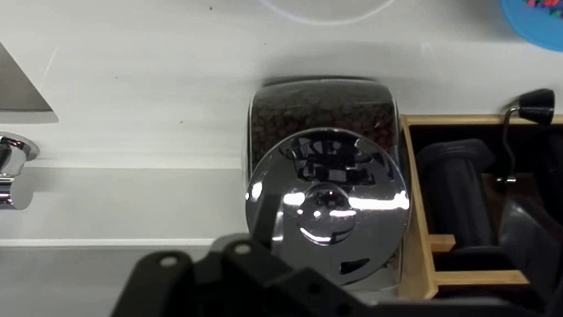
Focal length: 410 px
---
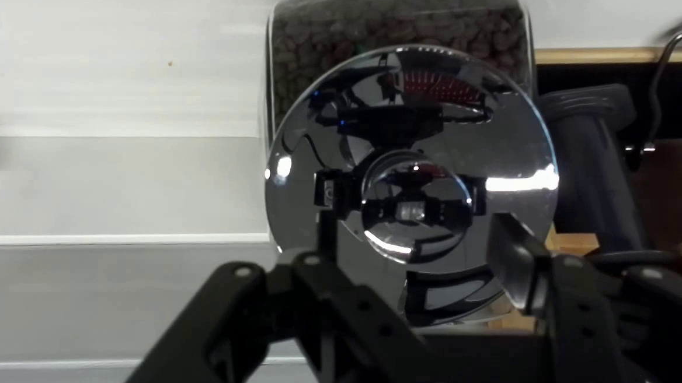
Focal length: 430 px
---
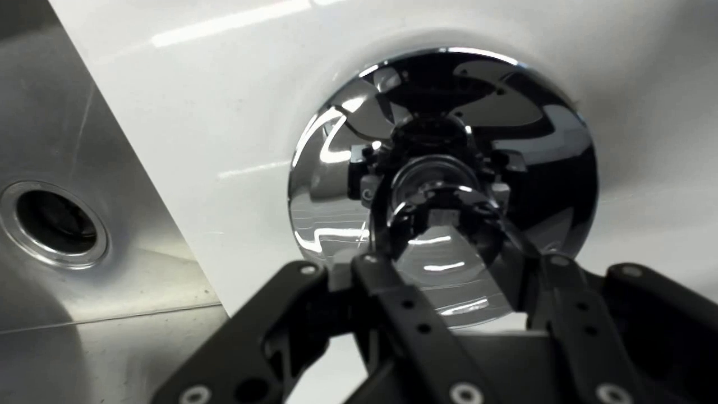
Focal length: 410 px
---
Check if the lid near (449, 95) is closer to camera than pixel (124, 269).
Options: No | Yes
Yes
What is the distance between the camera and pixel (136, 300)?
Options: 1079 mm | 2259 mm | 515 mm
515 mm
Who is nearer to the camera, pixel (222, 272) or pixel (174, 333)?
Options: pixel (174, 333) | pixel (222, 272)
pixel (222, 272)
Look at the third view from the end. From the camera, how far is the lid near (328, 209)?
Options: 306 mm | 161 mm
306 mm
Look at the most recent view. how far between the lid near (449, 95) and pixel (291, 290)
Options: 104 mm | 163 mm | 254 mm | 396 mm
104 mm
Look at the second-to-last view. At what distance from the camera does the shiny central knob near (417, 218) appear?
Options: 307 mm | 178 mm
178 mm
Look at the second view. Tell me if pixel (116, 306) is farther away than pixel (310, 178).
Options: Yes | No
Yes
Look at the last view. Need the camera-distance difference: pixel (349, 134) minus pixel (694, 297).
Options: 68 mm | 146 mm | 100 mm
68 mm
